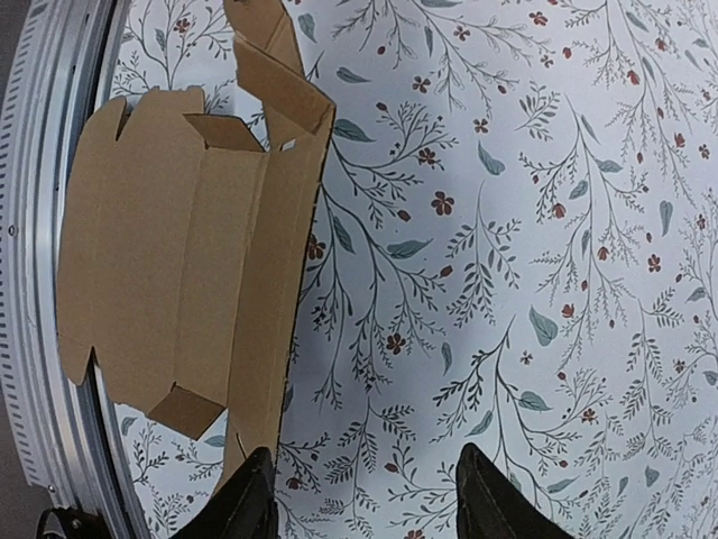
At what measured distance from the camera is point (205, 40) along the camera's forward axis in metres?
0.27

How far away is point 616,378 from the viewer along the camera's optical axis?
26.8cm

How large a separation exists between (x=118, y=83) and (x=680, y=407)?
0.61 m

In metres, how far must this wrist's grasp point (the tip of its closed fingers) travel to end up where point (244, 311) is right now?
0.15

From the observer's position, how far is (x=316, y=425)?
27.1cm

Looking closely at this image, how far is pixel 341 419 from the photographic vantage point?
0.27 meters

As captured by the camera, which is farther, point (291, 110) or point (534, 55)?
point (534, 55)

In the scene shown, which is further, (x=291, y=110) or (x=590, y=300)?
(x=590, y=300)

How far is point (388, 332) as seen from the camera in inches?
10.59

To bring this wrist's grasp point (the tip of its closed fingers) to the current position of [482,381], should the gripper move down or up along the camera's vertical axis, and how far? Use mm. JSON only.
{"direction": "down", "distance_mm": 32}

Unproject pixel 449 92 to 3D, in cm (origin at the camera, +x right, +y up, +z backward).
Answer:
(6.7, 13.2, -26.4)

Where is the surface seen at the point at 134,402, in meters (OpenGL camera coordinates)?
(-0.188, -0.111, -0.266)

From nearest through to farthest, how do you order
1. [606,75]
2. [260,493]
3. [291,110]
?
[260,493] < [291,110] < [606,75]

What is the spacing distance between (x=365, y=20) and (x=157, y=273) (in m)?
0.25

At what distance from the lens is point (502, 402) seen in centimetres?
26.9

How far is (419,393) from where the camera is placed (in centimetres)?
27.0

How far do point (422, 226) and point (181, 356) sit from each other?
19.8 cm

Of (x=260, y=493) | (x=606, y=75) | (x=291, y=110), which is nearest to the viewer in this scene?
(x=260, y=493)

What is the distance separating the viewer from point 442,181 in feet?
0.87

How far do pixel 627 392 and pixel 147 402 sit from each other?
15.99 inches

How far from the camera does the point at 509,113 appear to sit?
0.26 meters

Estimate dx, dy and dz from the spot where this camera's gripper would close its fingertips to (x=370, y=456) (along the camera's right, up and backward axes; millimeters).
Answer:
(6, -93, -178)

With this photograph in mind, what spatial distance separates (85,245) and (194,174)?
0.386ft

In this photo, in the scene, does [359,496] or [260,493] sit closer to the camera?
[260,493]

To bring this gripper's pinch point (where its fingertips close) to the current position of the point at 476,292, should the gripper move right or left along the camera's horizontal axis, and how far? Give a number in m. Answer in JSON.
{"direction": "right", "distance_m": 0.082}

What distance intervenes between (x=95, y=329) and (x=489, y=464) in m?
0.31

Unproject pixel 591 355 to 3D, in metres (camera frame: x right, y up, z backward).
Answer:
(0.188, -0.071, -0.268)
